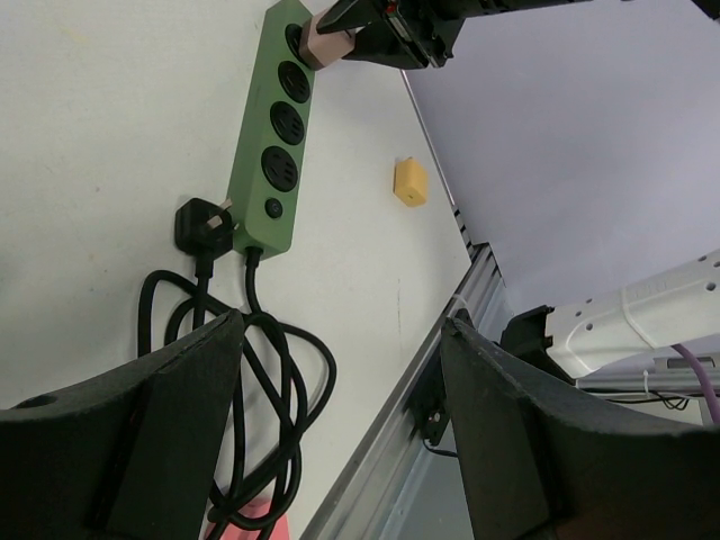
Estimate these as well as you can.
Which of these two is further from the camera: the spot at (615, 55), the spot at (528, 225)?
the spot at (528, 225)
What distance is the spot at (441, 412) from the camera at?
0.500m
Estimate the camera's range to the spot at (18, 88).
0.233m
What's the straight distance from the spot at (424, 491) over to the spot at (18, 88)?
0.484m
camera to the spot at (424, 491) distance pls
0.473m
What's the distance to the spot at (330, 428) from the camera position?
0.377m
